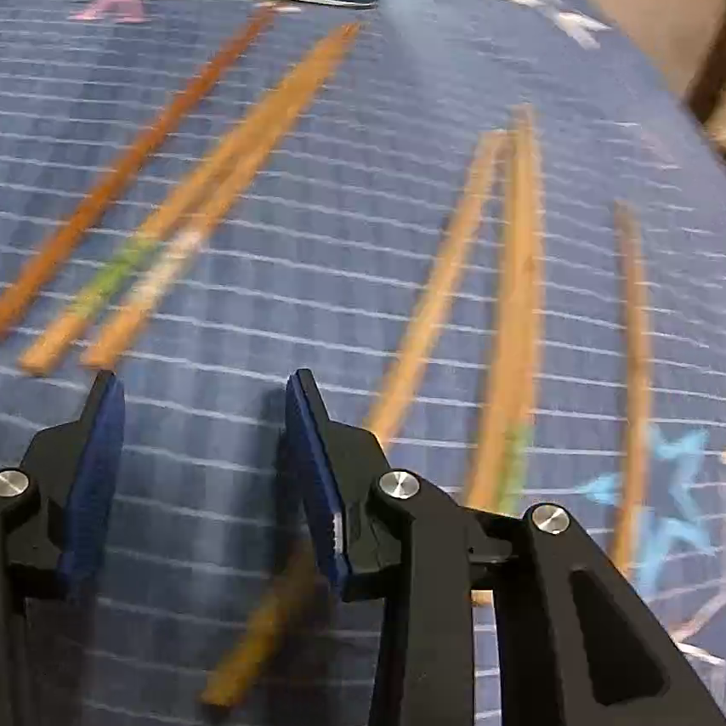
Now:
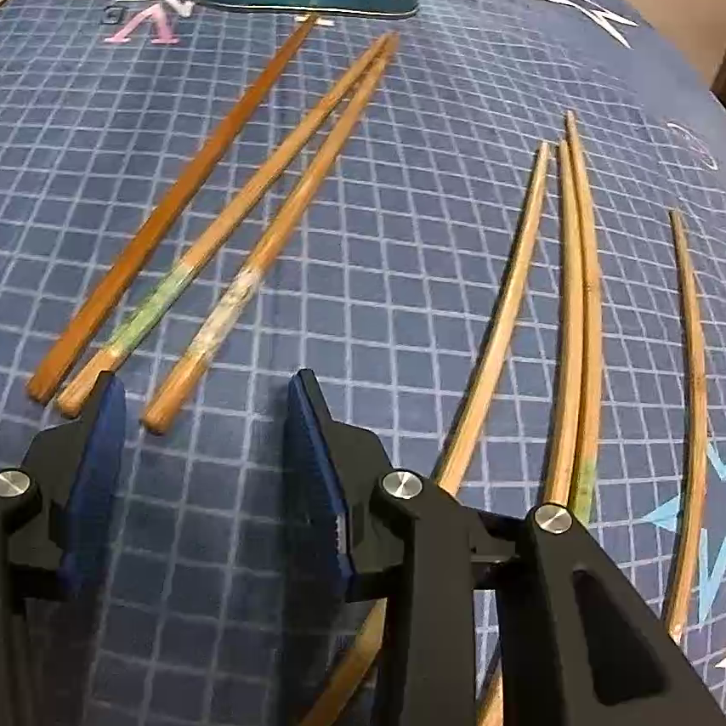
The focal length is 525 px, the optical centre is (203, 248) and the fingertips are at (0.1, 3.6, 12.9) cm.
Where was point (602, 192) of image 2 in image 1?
[550, 180]
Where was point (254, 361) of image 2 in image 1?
[191, 313]
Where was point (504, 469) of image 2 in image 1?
[433, 429]
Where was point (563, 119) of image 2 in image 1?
[517, 110]
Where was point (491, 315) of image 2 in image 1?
[426, 285]
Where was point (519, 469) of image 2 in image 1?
[448, 431]
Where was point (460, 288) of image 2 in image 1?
[397, 258]
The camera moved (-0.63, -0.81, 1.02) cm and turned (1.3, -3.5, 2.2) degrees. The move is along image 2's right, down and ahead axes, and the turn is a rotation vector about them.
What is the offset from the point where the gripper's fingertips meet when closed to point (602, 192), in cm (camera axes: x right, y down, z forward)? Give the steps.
Match in image 1: (550, 180)
Lens distortion: too large to triangulate
Depth by eye: about 17.9 cm
Right of the camera: about 17.4 cm
Down from the camera: about -2.5 cm
Offset = (right, down, depth) - fingertips = (17.4, -2.5, 17.9) - (0.1, 3.6, 12.9) = (17.3, -6.1, 5.0) cm
Would the fingertips close on that exact spot? no
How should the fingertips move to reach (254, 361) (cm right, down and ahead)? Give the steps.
Match in image 1: (191, 313)
Lens distortion: small
With the camera's turn undone = (191, 313) rotated by (-1.3, 3.5, -2.2) degrees = (226, 325)
Shift in y = 325 - 361 = -36 px
Pixels from centre = 325 - 248 = 77 px
Depth = (focal length * move down - pixels from centre * move ahead) / shift = (525 * (-0.81) - 77 * 1.02) / (-36) = (-425.25 - 78.54) / (-36) = -503.79 / (-36) = 14.0 cm
Right of the camera = (x - centre x) * depth / focal length = (254 - 203) * 14.0 / 525 = 1.4 cm
Down from the camera = (y - centre y) * depth / focal length = (361 - 248) * 14.0 / 525 = 3.0 cm
Offset = (right, down, depth) - fingertips = (1.4, 3.0, 14.0) - (0.1, 3.6, 12.9) = (1.3, -0.6, 1.1) cm
Would the fingertips close on that exact spot? maybe
